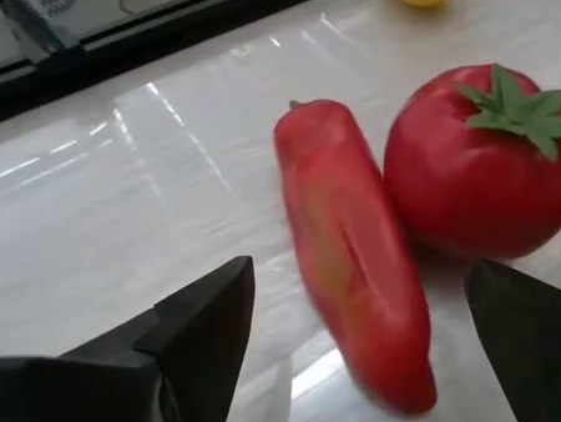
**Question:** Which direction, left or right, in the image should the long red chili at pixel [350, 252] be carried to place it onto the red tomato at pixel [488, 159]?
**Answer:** right

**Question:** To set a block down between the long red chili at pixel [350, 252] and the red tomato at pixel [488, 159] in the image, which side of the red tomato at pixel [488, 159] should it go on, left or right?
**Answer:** left

